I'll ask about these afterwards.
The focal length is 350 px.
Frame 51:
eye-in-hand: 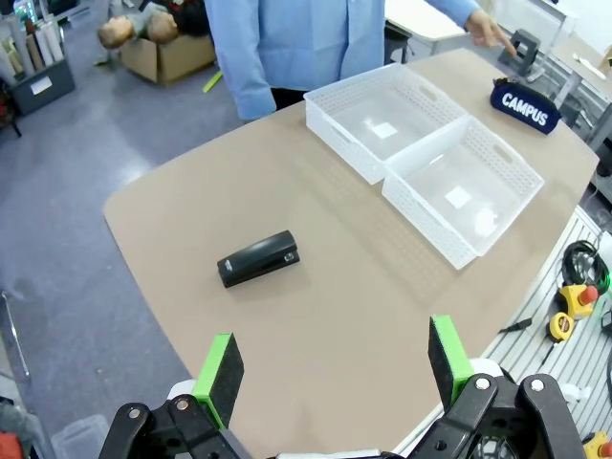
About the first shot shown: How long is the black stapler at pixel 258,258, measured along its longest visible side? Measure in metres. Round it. Around 0.11 metres long.
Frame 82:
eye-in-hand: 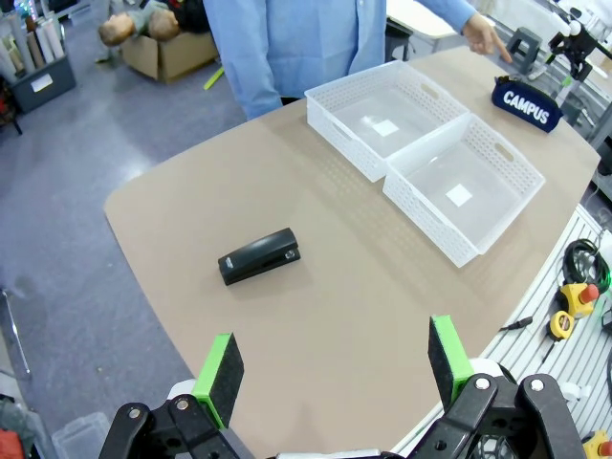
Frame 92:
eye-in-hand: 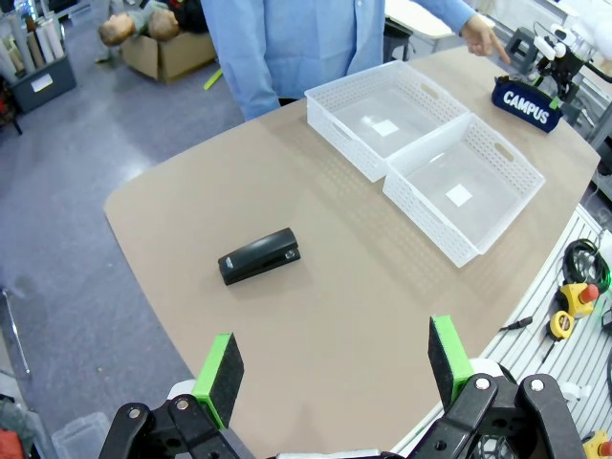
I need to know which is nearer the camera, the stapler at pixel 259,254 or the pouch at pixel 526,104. The stapler.
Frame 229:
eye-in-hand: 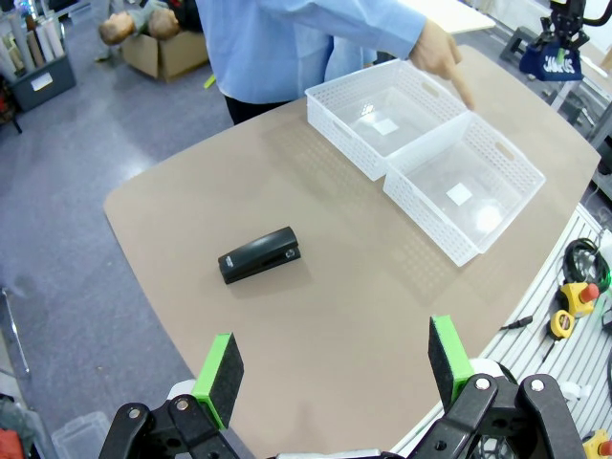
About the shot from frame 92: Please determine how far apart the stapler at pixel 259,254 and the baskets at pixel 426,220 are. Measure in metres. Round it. approx 0.27 metres
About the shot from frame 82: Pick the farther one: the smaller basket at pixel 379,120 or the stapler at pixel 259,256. The smaller basket is the more distant one.
